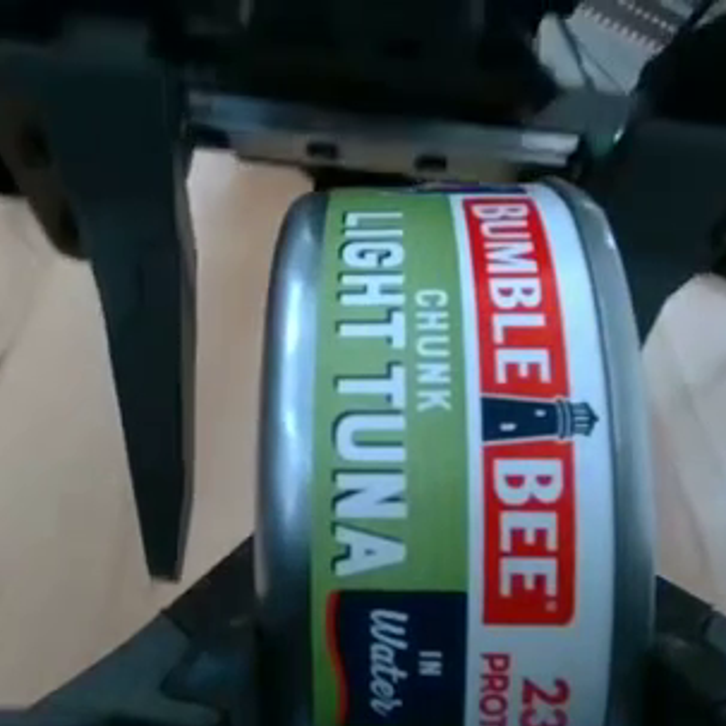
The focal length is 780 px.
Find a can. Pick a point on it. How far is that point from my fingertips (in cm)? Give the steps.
Where the fingertips would meet: at (402, 564), depth ≈ 10.9 cm
Can: at (456, 573), depth ≈ 7.3 cm
Ahead = object depth − fingertip depth = 7.3 − 10.9 = -3.6 cm
Right of the fingertips ≈ 0.2 cm
Down from the fingertips ≈ -0.5 cm
Distance = √(ahead² + right² + down²) = √((-3.6)² + 0.2² + (-0.5)²) = 3.6 cm
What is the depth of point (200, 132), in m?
0.144
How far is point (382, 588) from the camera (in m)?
0.074
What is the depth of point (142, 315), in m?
0.126
